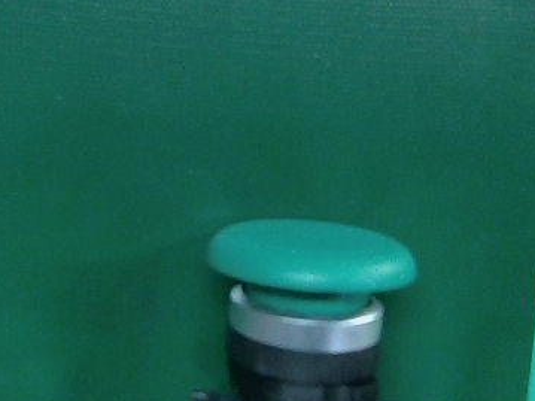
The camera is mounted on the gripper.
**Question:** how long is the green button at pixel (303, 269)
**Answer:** Tip to tip, the green button at pixel (303, 269) measures about 4 centimetres.

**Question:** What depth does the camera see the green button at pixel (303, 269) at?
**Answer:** The picture puts the green button at pixel (303, 269) at a depth of 12 centimetres.

